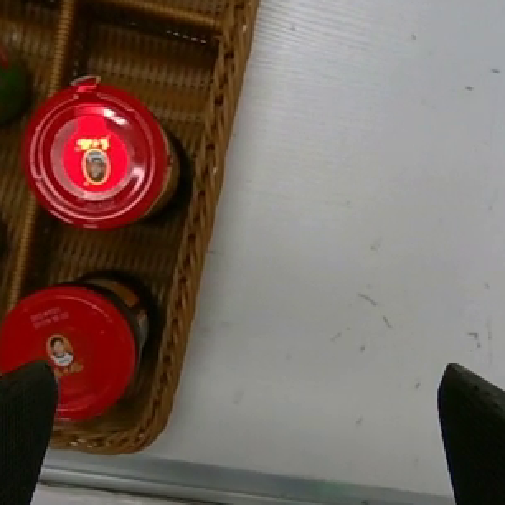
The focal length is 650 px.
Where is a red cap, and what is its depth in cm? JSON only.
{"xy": [71, 329], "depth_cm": 30.8}
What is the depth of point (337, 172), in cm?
44.7
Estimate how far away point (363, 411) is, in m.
0.482
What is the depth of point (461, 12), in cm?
43.4
